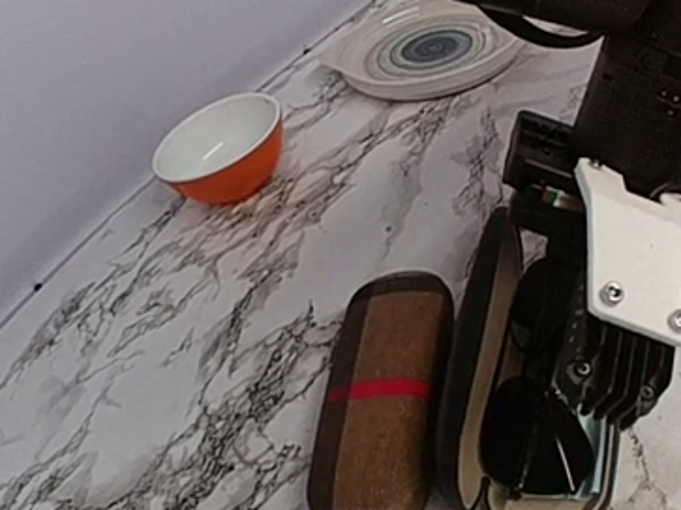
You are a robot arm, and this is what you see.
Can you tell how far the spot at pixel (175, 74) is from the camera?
Approximately 25.2 inches.
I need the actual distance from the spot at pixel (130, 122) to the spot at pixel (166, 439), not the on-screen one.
It's about 14.4 inches.
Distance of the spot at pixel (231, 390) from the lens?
The camera is 15.4 inches from the spot at pixel (231, 390).
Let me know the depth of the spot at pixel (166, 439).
Somewhere near 15.0 inches.
